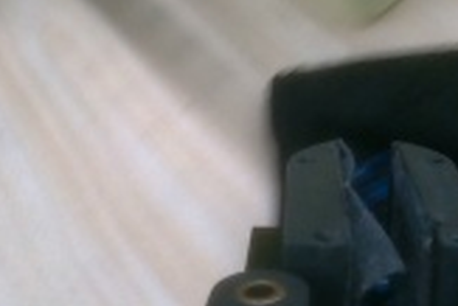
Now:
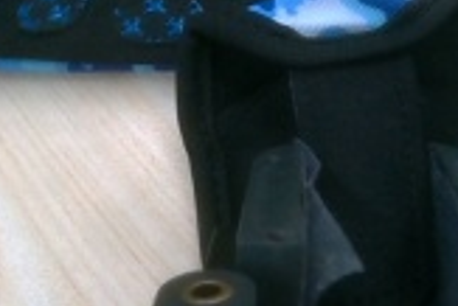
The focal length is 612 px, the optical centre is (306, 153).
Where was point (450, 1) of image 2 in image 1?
out of view
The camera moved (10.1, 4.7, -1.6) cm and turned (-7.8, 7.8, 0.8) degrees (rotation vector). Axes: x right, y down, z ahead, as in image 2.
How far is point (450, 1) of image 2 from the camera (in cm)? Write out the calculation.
Same point in image 1: out of view, so can't triangulate
Depth ≈ 9.9 cm
